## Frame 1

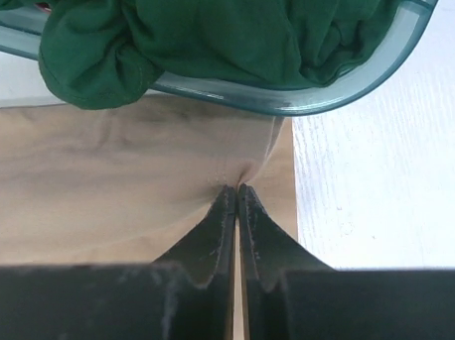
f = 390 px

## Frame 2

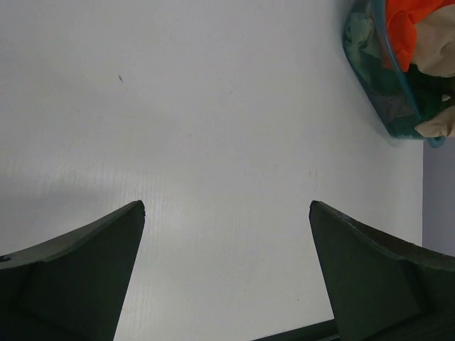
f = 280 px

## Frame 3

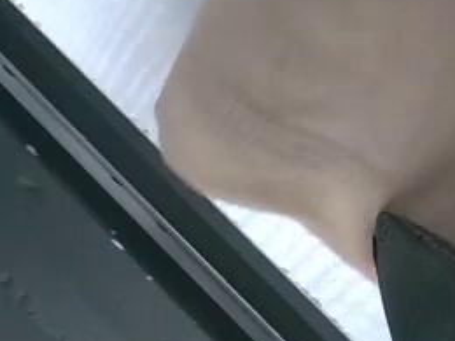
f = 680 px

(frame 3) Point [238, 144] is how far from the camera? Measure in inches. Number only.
6.2
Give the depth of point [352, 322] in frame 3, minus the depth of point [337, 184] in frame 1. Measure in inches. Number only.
-4.4
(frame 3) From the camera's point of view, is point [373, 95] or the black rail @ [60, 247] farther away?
black rail @ [60, 247]
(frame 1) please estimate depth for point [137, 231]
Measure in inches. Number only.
11.5
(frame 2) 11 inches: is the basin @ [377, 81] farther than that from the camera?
yes
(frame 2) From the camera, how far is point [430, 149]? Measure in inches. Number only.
31.4
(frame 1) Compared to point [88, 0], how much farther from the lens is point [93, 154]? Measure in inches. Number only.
4.3
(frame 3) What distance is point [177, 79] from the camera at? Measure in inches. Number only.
6.3
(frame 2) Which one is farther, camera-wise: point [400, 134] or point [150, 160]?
point [400, 134]
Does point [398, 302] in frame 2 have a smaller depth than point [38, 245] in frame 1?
yes
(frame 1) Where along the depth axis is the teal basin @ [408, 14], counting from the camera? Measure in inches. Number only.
7.7
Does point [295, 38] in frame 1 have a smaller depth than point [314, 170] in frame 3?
no
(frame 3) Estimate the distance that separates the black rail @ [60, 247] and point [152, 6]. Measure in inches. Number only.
3.6
